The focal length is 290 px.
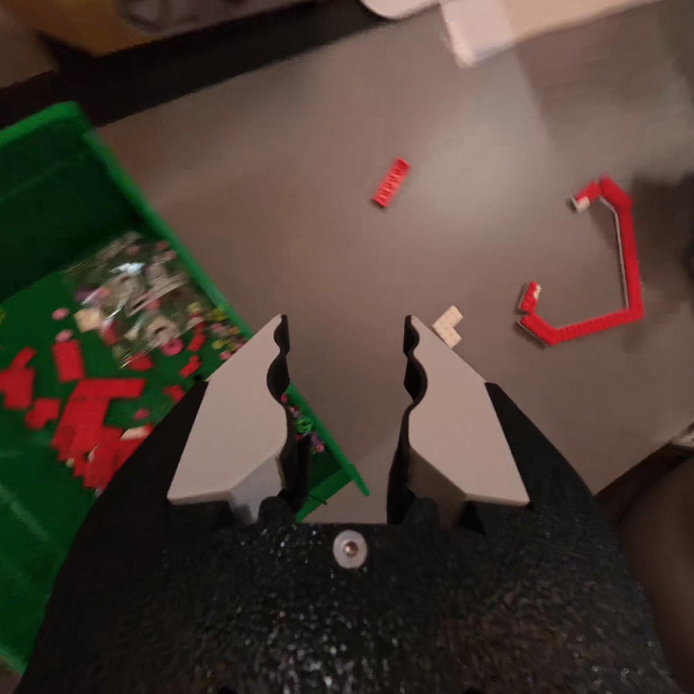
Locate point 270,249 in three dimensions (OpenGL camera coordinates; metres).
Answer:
(-0.071, 0.090, -0.270)

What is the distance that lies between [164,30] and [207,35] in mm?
33

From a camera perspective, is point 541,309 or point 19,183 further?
point 541,309

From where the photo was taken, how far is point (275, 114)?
262mm

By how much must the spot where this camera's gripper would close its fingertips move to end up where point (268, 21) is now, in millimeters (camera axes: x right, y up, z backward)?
(-69, 269, -103)

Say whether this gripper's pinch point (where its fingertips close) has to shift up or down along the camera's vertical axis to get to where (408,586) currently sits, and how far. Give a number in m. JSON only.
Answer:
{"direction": "down", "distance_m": 0.053}

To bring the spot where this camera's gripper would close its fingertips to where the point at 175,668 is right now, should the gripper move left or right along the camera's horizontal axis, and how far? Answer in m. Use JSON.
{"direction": "left", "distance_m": 0.023}

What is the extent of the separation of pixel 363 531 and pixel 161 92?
349 millimetres

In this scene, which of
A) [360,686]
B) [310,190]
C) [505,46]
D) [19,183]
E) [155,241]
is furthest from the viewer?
[505,46]

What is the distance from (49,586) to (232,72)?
1.348 ft

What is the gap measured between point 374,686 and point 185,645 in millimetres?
26

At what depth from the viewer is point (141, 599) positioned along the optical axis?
0.04 m

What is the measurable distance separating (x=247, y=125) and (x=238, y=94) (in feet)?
0.09

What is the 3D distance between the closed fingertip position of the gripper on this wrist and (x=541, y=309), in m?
0.29

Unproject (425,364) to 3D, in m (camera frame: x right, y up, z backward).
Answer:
(0.027, -0.006, -0.100)

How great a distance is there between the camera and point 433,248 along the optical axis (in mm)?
301

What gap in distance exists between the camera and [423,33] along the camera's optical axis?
0.28 metres

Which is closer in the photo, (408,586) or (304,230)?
(408,586)

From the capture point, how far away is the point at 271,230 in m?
0.27

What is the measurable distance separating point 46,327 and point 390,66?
0.38 meters

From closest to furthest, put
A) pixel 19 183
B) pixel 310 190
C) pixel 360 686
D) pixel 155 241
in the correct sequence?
pixel 360 686 → pixel 19 183 → pixel 155 241 → pixel 310 190

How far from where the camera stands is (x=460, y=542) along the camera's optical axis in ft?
0.17

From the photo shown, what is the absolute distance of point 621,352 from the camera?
1.171 feet

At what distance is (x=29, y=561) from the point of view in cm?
18.9

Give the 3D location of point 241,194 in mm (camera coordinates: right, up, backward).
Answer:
(-95, 137, -261)

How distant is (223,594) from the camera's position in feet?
0.15
